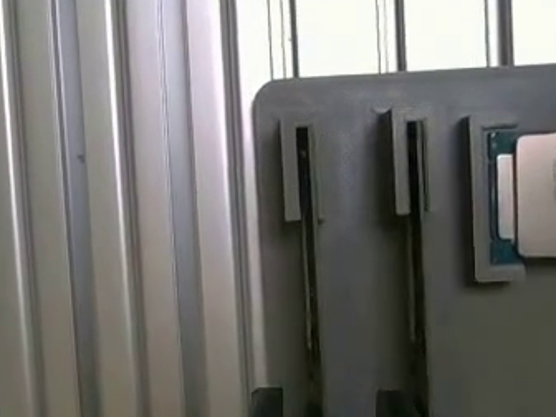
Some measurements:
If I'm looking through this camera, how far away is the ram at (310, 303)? 23.7 cm
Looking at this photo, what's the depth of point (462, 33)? 24.3 cm
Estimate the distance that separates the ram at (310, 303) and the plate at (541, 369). 8.9 cm
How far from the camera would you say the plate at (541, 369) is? 23.7 cm
